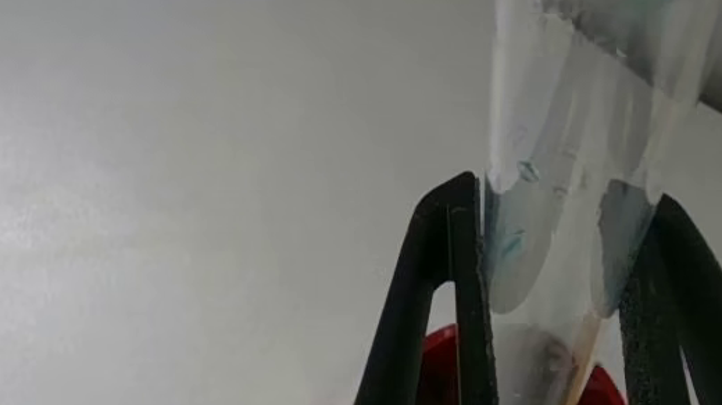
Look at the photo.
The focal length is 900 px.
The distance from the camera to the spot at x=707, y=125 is 15 in.
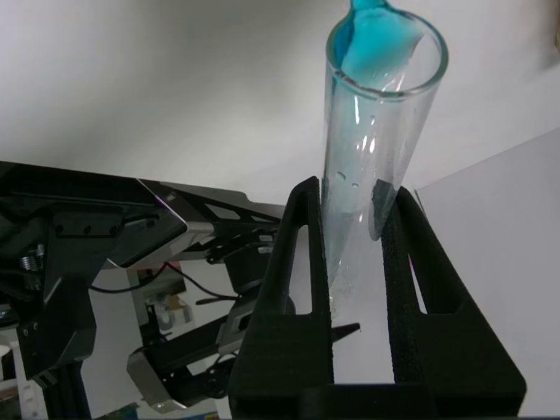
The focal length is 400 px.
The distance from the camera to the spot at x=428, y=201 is 31 in.
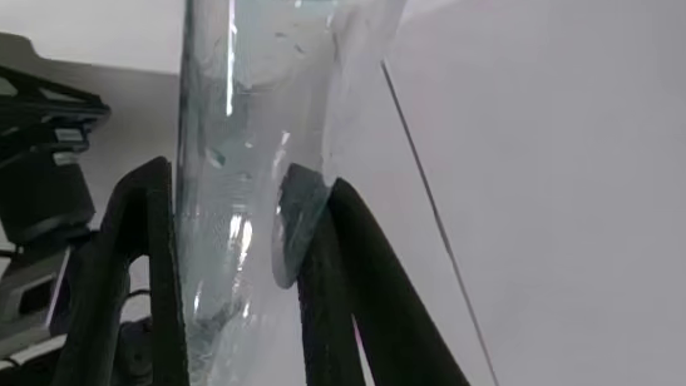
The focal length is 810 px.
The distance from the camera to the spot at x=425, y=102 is 33 in.
